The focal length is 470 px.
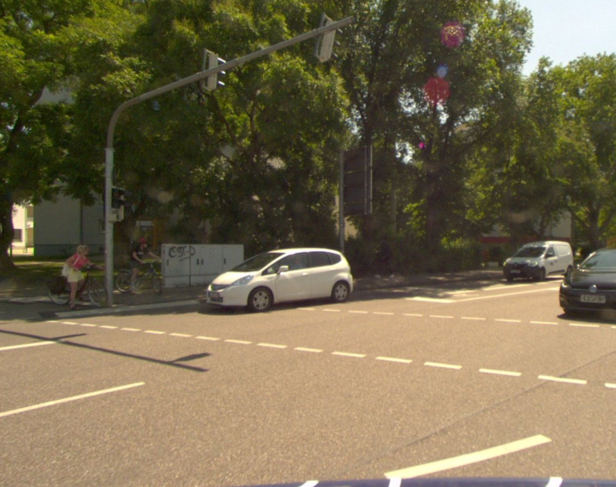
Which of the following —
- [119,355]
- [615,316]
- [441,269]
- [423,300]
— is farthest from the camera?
[441,269]

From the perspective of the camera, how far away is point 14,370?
738 centimetres

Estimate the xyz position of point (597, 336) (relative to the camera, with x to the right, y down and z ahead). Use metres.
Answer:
(4.93, 1.59, 7.28)

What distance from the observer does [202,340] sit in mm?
9071

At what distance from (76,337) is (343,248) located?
1192 centimetres

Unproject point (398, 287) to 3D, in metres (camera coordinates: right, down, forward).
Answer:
(3.69, 1.73, 18.37)

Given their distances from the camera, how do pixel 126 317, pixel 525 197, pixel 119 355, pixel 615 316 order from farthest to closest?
pixel 525 197, pixel 126 317, pixel 615 316, pixel 119 355

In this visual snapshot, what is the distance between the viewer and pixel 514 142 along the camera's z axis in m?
29.4

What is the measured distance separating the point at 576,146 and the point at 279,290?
24.4 meters

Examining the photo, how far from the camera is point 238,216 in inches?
773

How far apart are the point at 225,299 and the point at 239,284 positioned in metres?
0.47

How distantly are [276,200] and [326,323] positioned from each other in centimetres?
1027

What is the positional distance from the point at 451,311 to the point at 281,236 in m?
9.91

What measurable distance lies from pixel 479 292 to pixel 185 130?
10.6 m

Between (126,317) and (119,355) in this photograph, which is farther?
(126,317)

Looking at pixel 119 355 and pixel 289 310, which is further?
pixel 289 310

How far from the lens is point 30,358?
8.23 m

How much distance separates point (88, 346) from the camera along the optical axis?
9074 millimetres

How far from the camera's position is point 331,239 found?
21.5 metres

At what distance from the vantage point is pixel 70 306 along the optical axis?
13154 mm

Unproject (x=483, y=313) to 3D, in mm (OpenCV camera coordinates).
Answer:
(4095, 1624, 10379)

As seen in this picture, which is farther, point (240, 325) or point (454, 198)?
point (454, 198)

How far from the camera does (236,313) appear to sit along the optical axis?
11.7m
